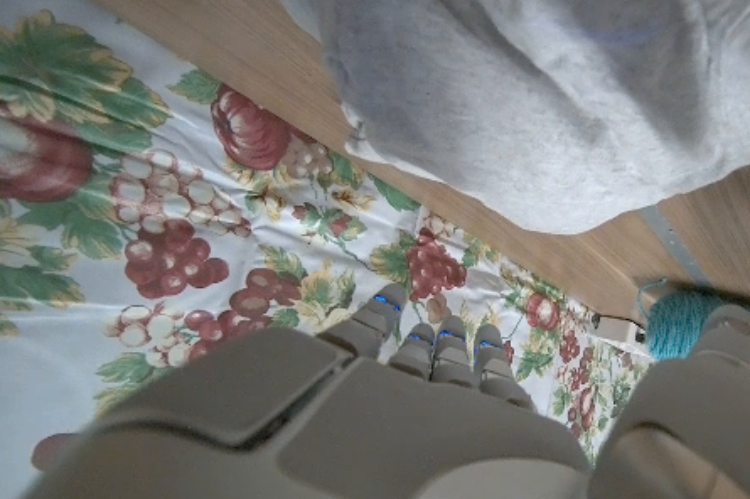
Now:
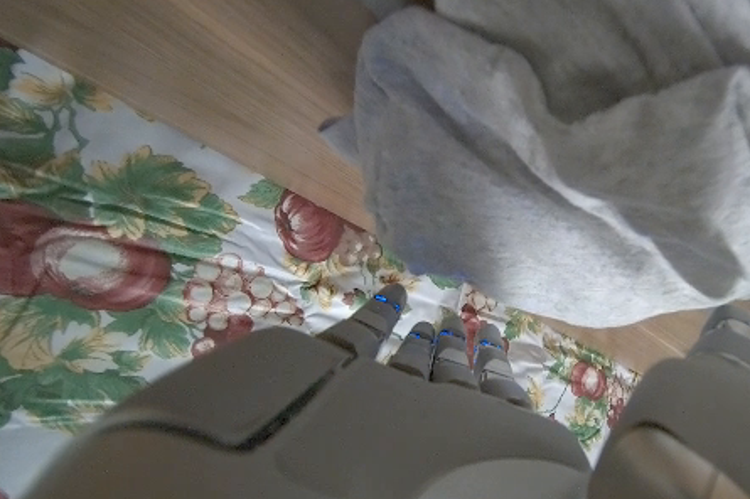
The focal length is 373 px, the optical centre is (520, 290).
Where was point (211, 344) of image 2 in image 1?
[147, 248]
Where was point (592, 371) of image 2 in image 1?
[546, 303]
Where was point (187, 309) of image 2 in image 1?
[116, 207]
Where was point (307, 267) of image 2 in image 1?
[252, 174]
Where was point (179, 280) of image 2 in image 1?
[103, 174]
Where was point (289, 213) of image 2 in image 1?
[227, 112]
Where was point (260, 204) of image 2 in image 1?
[194, 98]
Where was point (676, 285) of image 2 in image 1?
[624, 164]
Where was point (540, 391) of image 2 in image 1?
[497, 318]
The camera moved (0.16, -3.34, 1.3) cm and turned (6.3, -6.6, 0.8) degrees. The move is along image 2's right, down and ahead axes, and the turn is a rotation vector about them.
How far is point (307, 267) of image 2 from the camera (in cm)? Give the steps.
In image 1: (252, 174)
Lens distortion: small, but non-square pixels can throw off triangulation
Depth by eye ~ 35.5 cm
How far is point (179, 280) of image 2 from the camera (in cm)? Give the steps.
In image 1: (103, 174)
Lens distortion: small, but non-square pixels can throw off triangulation
Depth by eye ~ 28.7 cm
